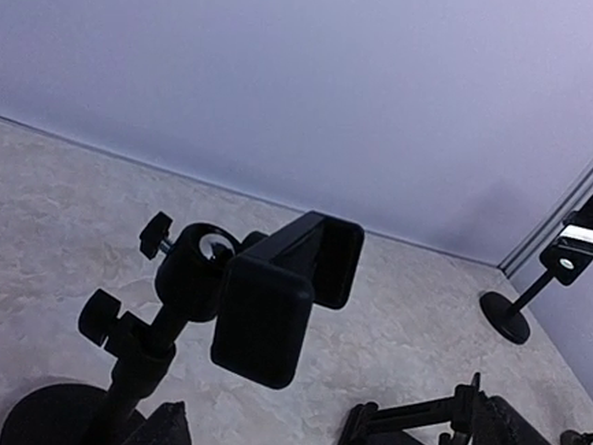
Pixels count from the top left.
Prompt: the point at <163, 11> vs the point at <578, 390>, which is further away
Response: The point at <578, 390>

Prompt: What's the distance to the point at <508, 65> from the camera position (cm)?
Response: 64.8 centimeters

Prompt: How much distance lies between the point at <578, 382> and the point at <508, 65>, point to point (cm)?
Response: 58.3 centimeters

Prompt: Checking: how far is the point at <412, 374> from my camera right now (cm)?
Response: 53.0 centimeters

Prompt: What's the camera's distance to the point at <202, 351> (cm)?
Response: 39.8 centimeters

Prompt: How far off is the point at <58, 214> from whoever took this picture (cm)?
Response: 41.5 centimeters

